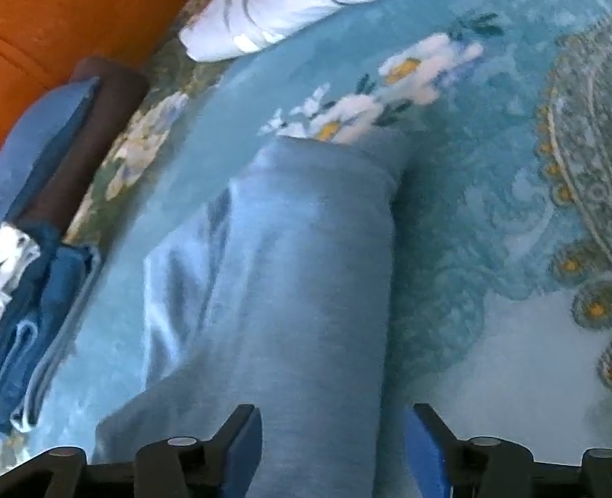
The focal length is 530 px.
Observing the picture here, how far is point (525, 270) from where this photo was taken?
0.216 meters

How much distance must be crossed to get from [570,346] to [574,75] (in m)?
0.155

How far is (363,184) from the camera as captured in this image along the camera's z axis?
265 mm

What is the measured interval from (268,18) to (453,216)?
0.391 metres

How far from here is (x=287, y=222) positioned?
0.814ft

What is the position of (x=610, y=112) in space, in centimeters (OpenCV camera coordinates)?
(14.5, -6.9, 22.4)

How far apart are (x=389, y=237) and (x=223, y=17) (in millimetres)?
466

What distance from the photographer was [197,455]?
9.2 cm

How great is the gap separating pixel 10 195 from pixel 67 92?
213 millimetres

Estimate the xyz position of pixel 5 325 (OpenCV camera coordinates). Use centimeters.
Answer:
(-35.0, 8.1, 54.9)

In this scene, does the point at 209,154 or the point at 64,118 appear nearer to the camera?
the point at 209,154

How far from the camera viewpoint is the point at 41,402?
1.799 ft

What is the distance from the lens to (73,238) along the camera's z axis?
0.803m

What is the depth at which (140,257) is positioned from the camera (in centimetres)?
55.0

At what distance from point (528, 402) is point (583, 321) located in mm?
38

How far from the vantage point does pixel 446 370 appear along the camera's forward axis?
0.219 m

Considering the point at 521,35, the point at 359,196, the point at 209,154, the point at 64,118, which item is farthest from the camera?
the point at 64,118

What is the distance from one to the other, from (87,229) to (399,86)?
1.905 feet

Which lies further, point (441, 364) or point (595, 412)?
point (441, 364)

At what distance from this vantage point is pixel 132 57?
3.690 ft

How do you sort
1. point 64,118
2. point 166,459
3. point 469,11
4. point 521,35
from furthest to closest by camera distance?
point 64,118 → point 469,11 → point 521,35 → point 166,459

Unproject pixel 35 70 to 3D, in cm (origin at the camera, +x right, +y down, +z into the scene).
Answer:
(-57.2, -38.6, 99.2)

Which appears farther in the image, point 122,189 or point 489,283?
point 122,189
